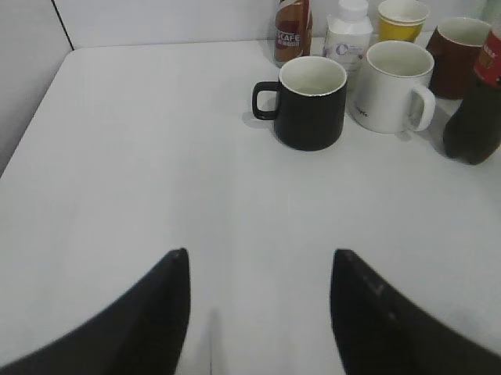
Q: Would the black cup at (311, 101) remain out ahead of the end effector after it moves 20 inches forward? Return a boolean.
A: false
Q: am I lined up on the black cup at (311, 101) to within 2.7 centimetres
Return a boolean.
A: false
